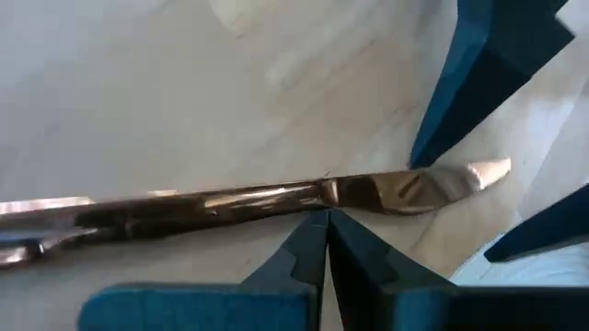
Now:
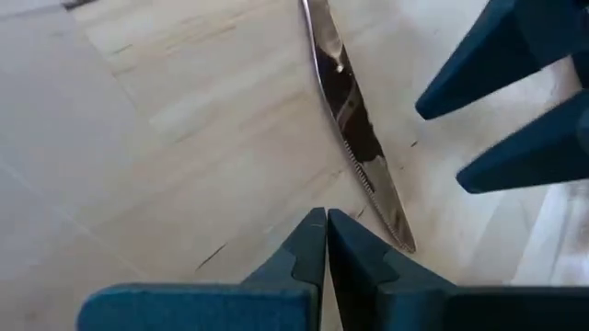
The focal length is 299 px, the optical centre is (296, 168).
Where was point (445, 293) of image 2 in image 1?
on the gripper
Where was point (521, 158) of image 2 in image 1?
moved
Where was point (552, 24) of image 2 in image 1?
out of view
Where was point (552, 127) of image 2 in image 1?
moved
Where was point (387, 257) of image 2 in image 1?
on the gripper
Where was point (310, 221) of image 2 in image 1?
on the gripper
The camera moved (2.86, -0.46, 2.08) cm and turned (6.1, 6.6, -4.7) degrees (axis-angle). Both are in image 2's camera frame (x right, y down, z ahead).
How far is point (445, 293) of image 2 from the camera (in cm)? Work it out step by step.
In image 1: it moves with the camera, so can't triangulate
Depth: about 3.6 cm
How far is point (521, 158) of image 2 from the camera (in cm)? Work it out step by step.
In image 1: it moved, so can't triangulate
Depth: about 9.8 cm
